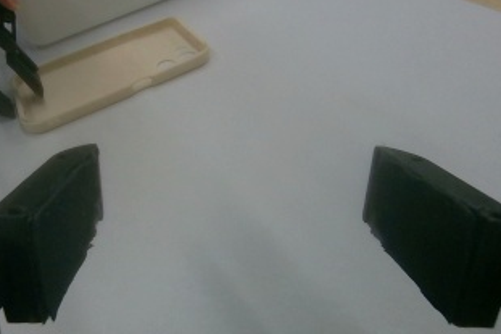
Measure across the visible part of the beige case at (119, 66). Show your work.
True size ≈ 16.6 cm
Endpoints: (16, 110), (193, 36)
Size in the image = √((193 - 16)² + (110 - 36)²) = 192 px
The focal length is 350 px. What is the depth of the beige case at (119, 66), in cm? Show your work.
Distance = focal length · true size / size in the image = 350 · 16.6 / 192 = 30.3 cm
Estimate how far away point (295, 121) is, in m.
0.252
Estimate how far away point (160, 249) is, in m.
0.197
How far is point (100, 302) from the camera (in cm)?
18.0
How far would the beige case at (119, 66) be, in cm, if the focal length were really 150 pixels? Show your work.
Distance = focal length · true size / size in the image = 150 · 16.6 / 192 = 13.0 cm
